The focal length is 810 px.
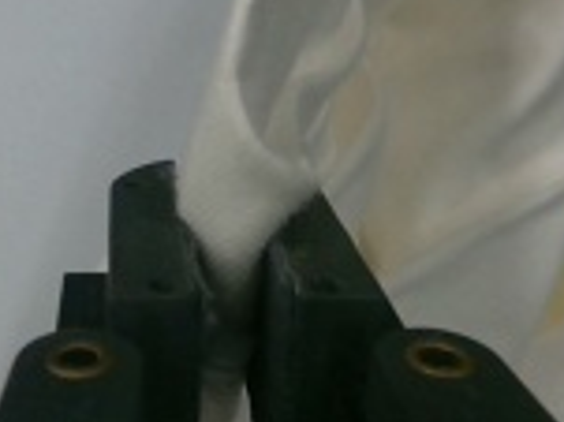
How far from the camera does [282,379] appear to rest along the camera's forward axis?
7.7cm

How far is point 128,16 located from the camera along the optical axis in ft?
1.071

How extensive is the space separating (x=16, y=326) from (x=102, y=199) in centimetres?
5.4

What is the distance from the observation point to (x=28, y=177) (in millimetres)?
287

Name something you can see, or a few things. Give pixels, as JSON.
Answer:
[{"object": "white shirt", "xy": [450, 24]}]

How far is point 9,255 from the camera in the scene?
0.883 feet

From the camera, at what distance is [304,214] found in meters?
0.093

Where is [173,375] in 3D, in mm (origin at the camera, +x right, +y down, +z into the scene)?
(-10, 15, 76)

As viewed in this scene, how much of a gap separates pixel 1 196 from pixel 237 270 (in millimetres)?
215

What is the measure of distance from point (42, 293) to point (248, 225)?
0.186 metres

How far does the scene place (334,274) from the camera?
0.079 meters

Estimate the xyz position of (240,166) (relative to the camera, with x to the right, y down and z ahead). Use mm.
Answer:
(-5, -5, 91)

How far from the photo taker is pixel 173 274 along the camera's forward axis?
0.260ft

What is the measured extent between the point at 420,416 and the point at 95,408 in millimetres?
24

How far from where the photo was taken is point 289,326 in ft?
0.248
